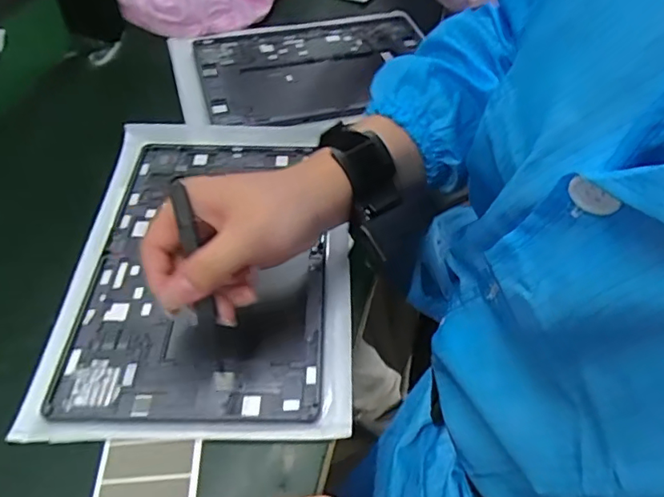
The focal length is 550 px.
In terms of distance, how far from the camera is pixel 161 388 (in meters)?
0.358

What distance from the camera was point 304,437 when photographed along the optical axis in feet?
1.102

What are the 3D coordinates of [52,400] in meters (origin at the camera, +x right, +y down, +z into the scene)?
(-0.170, 0.093, 0.348)

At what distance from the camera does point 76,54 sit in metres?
0.603

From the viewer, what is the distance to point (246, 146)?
19.78 inches

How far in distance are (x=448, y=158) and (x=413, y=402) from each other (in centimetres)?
20.2

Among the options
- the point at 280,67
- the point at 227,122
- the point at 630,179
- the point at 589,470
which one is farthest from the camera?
the point at 280,67

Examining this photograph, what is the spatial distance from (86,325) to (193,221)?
126 millimetres

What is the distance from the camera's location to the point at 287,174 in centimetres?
34.6

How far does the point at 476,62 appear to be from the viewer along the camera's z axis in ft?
1.242

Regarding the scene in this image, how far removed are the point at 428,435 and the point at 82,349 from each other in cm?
25.9

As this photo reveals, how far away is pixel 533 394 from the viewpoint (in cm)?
28.8

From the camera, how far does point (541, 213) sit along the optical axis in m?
0.234

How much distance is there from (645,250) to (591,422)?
0.283 ft

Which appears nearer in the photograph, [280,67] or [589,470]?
[589,470]

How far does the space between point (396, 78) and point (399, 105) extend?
2.4cm

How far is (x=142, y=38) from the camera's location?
2.125 ft

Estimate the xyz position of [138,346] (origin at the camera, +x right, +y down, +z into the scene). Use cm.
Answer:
(-12.9, 6.5, 37.6)

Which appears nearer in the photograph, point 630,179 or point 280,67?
point 630,179

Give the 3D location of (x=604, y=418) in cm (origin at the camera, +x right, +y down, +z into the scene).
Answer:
(11.2, 7.0, 22.3)

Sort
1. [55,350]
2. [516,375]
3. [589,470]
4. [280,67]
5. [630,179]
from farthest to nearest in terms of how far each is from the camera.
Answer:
[280,67], [55,350], [516,375], [589,470], [630,179]

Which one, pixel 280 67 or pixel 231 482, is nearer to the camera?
pixel 231 482

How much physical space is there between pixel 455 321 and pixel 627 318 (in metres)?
0.179
